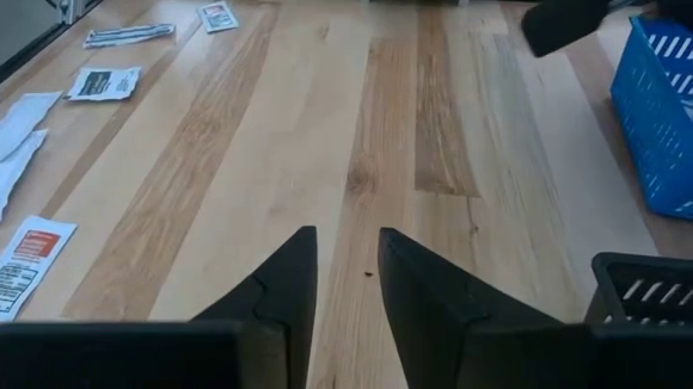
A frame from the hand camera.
Pulling the basket at [651, 88] to centre it in the picture: is the leading edge its right or left side? Left.
To drag the strip at [41, 238] away from the centre of the photo, which way should it be pulled, right or left? Left.
What sign is the basket at [651, 88]'s horizontal offset from centre if leftward counts as positive, negative or positive? Negative.
